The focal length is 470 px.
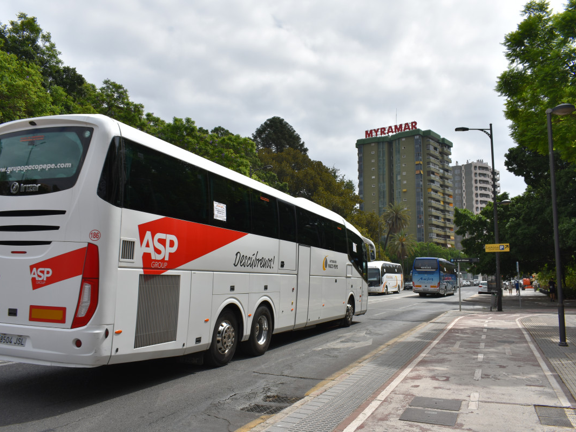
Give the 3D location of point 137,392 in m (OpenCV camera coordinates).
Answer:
(-2.09, 2.46, 6.48)

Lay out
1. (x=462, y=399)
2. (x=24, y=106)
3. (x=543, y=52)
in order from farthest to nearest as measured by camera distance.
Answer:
(x=24, y=106), (x=543, y=52), (x=462, y=399)

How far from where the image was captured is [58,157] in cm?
603

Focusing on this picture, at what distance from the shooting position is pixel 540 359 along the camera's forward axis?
9.45 metres

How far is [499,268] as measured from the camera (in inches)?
935

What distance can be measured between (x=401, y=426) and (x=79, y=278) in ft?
13.4

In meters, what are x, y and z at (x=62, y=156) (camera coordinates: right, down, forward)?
(-2.92, -0.77, 6.02)

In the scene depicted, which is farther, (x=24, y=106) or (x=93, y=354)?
(x=24, y=106)

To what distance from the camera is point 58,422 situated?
5.05m

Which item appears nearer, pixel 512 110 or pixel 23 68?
pixel 512 110

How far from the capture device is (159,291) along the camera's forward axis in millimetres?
6621

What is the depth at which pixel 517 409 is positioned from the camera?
5.85m

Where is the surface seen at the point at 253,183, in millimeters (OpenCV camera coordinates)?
(-703, -662, 9633)

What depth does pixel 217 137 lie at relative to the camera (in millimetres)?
32479

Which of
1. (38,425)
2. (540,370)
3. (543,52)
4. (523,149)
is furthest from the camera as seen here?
(523,149)

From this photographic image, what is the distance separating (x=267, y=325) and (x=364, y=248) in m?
8.15

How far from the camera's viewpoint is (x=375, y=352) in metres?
10.4

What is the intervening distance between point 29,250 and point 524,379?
7.62 m

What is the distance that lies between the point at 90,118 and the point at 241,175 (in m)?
3.80

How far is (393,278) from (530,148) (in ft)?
121

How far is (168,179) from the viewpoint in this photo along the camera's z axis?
699 cm

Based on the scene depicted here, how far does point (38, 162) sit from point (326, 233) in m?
8.64

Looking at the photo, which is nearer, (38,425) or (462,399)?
(38,425)
